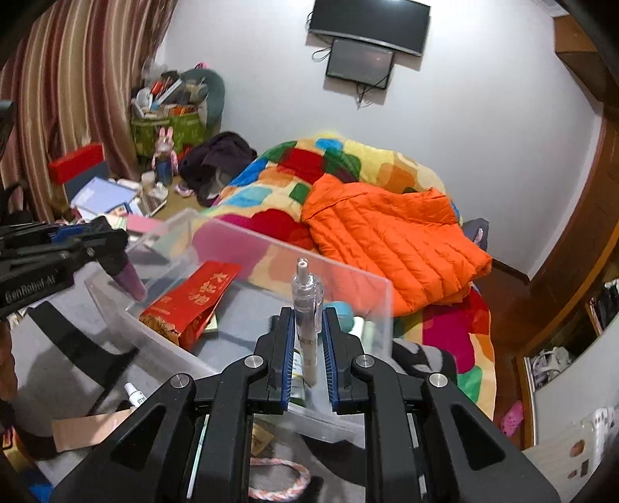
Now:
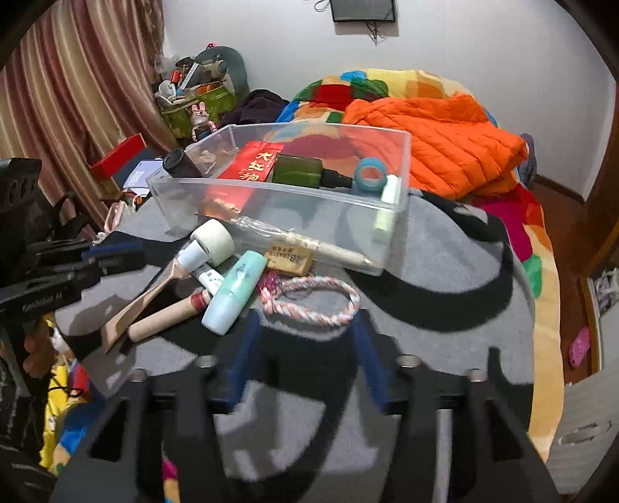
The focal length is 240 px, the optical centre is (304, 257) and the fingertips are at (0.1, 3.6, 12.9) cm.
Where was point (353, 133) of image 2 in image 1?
[323, 259]
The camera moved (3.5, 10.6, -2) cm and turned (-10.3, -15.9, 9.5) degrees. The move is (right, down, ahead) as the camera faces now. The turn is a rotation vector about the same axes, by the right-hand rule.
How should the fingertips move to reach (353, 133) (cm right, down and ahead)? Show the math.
In image 1: (323, 259)
Lens distortion: too large to triangulate
Depth: about 25.2 cm
Right of the camera: about 5.9 cm
Down from the camera: about -14.6 cm
From the fingertips = (right, down, depth) - fingertips = (5.9, -14.6, 25.2) - (0.1, 3.6, 12.9) = (5.8, -18.2, 12.3) cm
Between the fingers? no
